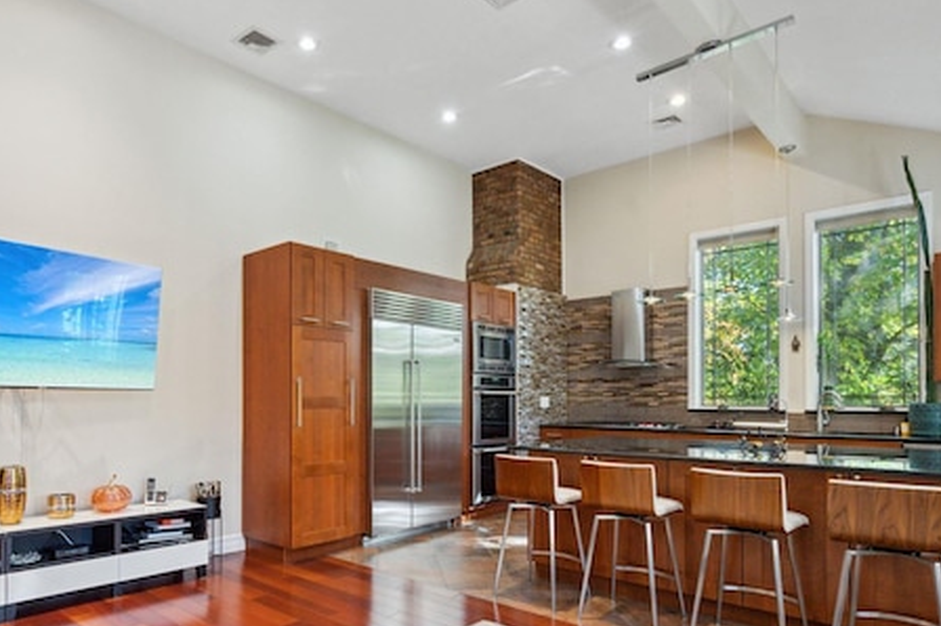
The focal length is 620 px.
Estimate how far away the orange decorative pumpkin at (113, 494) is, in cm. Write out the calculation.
Endpoints: (93, 510), (127, 486)
Physical size: about 27.0 cm
Size in pixels = sqrt((127 - 93)^2 + (510 - 486)^2) = 42 px
Depth = focal length * physical size / size in pixels = 620 * 27.0 / 42 = 398.6 cm
